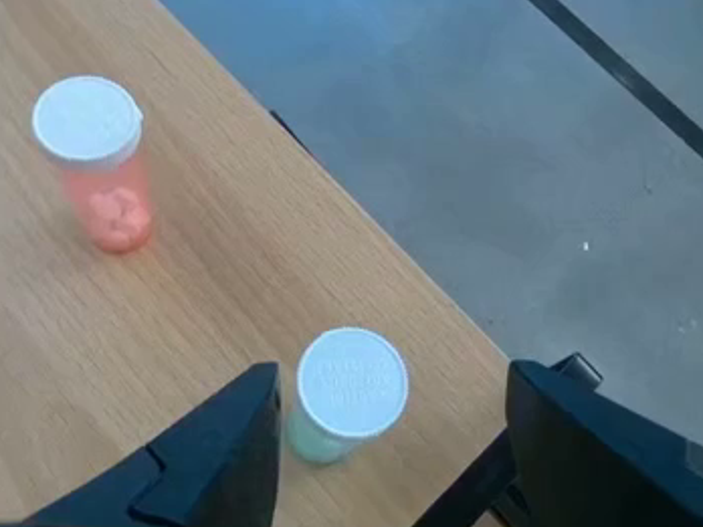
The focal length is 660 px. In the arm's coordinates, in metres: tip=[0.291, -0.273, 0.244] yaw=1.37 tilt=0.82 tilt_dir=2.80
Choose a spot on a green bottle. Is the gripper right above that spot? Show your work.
Green bottle: at (348, 396)
Where the gripper would land: (362, 441)
Offset right in the image ≈ -0.004 m
Offset up in the image ≈ 0.009 m
Image right, in the arm's axes = (cos(yaw), sin(yaw)) = (cos(1.37), sin(1.37)) = (0.199, 0.980)
Image up, in the arm's axes = (-sin(yaw), cos(yaw)) = (-0.980, 0.199)
Move = offset right × image right + offset up × image up = -0.004 × (0.199, 0.980) + 0.009 × (-0.980, 0.199) = (-0.010, -0.002) m
Target = tip + move = (0.291, -0.273) + (-0.010, -0.002) = (0.281, -0.275) m
Distance to move = √((-0.010)² + (-0.002)²) = 0.010 m
Lined up (within 0.02 m)? 0.010 < 0.02, so yes
